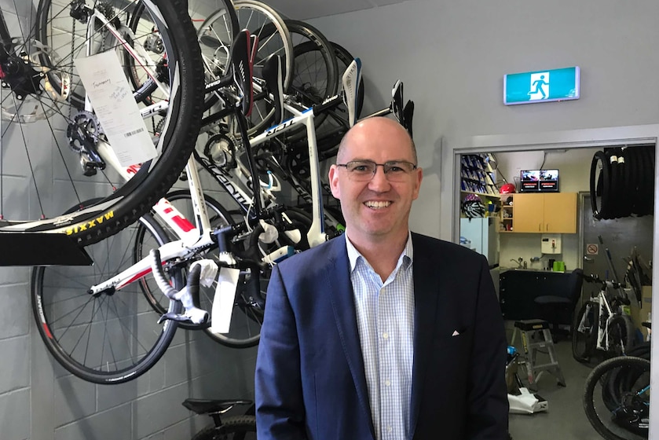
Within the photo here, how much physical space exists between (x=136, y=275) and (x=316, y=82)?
7.35 feet

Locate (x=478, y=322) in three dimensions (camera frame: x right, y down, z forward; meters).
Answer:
(0.37, 0.25, 1.10)

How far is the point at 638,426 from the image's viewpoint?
11.5 ft

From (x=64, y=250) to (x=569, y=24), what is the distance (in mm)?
3058

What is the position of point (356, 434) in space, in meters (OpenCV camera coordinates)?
(0.06, 0.49, 1.01)

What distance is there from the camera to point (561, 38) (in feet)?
9.24

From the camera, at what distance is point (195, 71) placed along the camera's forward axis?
1034 millimetres

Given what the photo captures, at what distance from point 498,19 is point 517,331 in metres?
4.33

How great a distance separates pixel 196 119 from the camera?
1.07 meters

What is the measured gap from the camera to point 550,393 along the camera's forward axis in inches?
186

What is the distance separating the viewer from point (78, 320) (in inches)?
81.7

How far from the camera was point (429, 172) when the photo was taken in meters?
3.20

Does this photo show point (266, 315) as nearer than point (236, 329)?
Yes

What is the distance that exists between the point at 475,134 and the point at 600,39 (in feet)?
2.94

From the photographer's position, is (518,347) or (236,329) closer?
(236,329)

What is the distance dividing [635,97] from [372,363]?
8.50 feet

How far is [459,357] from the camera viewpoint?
1052 millimetres

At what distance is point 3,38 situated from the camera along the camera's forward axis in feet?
3.81

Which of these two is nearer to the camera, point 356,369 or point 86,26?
point 356,369

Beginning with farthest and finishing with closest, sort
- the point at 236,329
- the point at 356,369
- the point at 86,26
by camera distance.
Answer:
the point at 236,329, the point at 86,26, the point at 356,369

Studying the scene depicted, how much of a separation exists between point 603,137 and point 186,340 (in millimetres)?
2797

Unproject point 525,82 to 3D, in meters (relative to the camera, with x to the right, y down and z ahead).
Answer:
(1.26, -0.89, 2.89)

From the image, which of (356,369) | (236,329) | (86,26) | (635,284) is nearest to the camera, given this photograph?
(356,369)
